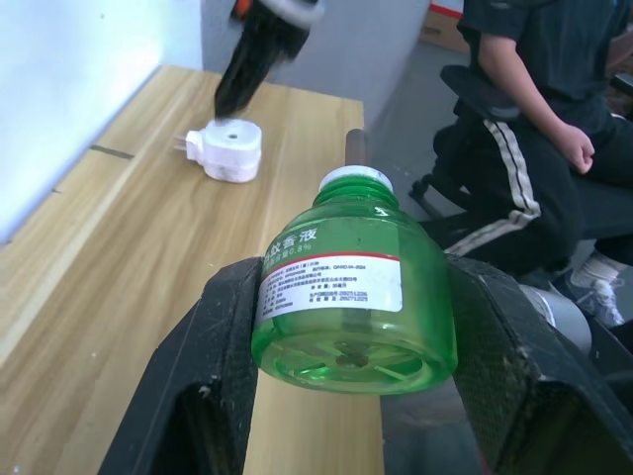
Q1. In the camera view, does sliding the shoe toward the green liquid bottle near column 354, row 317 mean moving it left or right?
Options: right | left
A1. left

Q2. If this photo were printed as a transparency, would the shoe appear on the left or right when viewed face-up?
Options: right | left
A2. right

